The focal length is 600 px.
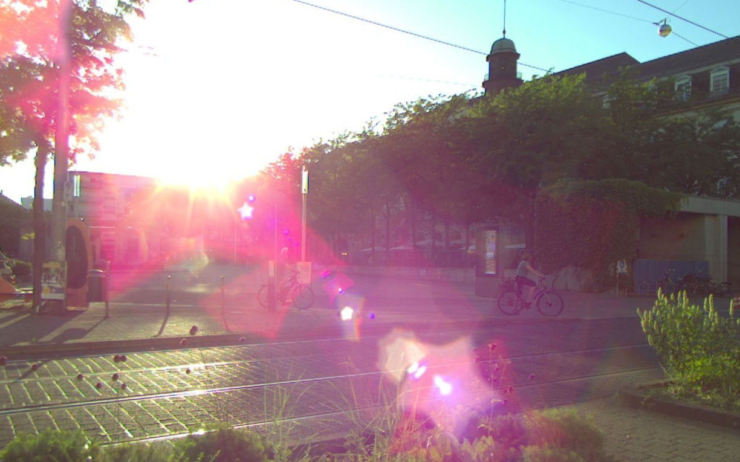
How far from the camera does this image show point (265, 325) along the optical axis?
36.5 ft

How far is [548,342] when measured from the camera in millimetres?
10775

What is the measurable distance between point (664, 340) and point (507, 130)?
93.6 ft

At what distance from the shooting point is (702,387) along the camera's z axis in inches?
244

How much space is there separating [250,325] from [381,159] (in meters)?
29.8

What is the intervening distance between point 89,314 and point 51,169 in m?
3.42

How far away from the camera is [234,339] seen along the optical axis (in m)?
10.2

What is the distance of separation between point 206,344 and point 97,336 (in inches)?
68.1

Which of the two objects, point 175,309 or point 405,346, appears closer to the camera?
point 405,346

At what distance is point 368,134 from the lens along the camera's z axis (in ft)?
162

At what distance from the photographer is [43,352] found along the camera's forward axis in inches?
324

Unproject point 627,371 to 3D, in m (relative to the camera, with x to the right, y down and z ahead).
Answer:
(3.32, 1.77, 8.08)

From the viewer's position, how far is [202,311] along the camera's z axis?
47.3ft

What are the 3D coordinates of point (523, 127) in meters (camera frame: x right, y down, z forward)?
(9.25, -6.08, 37.78)

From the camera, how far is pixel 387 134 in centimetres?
4311

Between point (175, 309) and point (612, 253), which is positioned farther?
point (612, 253)

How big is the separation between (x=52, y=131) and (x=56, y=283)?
11.3ft

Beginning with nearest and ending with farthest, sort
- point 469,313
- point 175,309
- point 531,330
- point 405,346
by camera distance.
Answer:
point 405,346, point 531,330, point 175,309, point 469,313

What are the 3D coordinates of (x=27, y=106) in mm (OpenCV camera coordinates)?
(-8543, -2995, 14140)

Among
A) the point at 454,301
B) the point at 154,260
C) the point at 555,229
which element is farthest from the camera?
the point at 154,260

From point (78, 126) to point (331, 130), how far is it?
4315cm

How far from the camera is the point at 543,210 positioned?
100 feet

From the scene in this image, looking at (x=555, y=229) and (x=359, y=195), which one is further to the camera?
(x=359, y=195)
